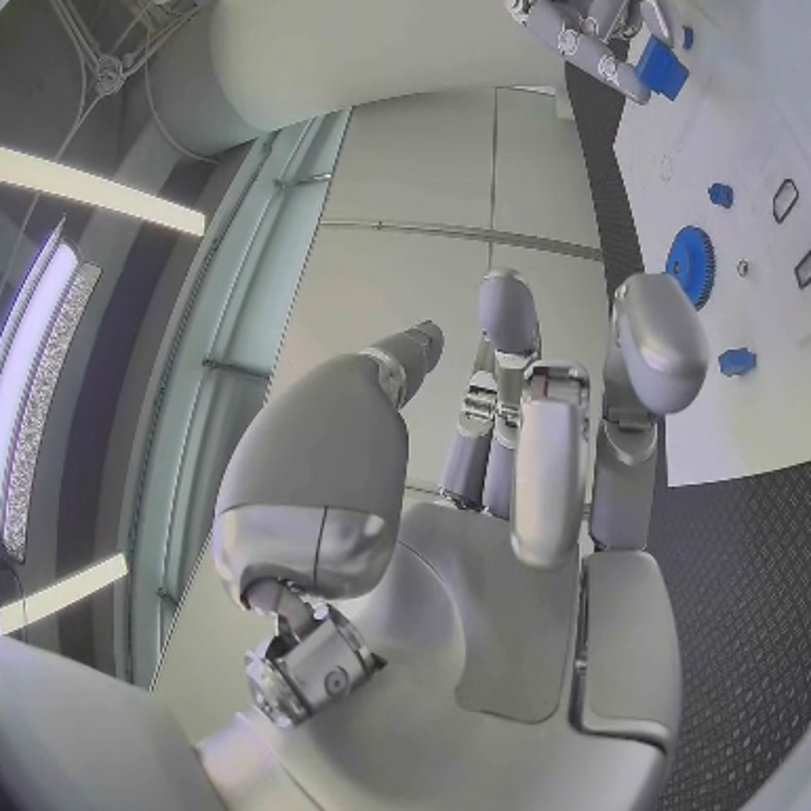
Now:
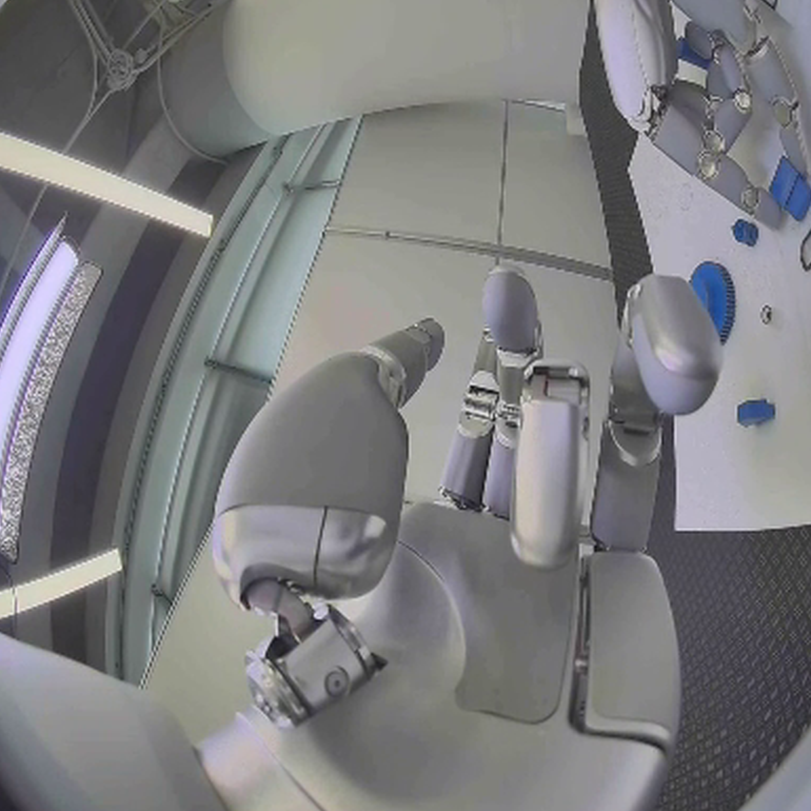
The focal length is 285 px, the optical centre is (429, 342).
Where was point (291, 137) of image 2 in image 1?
[281, 133]
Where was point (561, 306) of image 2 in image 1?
[554, 288]
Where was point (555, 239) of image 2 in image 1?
[546, 222]
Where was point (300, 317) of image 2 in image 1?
[295, 311]
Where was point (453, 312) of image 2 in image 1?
[447, 302]
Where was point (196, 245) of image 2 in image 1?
[190, 245]
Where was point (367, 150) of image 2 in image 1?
[358, 142]
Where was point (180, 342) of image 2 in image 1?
[177, 343]
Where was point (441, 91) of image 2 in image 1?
[430, 80]
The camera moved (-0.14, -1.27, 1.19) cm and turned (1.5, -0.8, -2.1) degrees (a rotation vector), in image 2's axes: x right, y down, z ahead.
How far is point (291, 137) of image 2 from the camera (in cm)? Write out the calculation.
Same point in image 1: (281, 133)
Lens distortion: too large to triangulate
Depth by eye ≈ 170.2 cm
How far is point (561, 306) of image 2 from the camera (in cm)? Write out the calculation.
Same point in image 1: (554, 288)
Lens distortion: too large to triangulate
Depth by eye ≈ 119.3 cm
